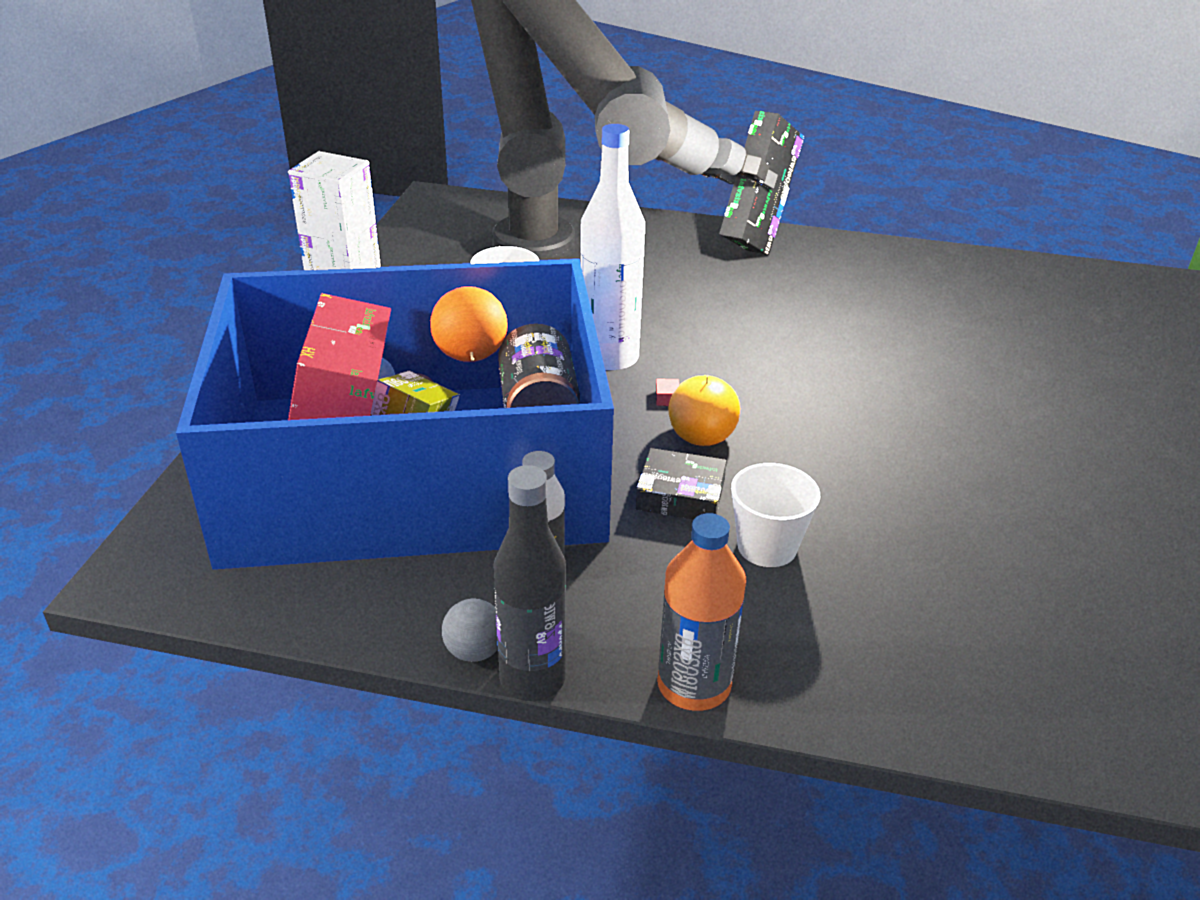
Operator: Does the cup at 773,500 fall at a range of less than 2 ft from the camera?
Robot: no
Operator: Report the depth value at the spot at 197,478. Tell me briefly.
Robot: Around 3.4 ft.
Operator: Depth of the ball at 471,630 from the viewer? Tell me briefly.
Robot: Around 3.2 ft.
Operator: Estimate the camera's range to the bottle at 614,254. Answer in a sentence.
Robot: The depth is 4.3 ft.
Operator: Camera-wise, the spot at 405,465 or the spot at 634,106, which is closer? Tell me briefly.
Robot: Closer: the spot at 405,465
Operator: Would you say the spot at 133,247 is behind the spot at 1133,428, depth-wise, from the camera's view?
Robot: yes
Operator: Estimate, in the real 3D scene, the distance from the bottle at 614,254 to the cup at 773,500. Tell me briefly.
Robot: 1.2 ft
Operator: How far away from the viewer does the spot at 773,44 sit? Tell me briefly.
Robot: Roughly 14.6 ft.
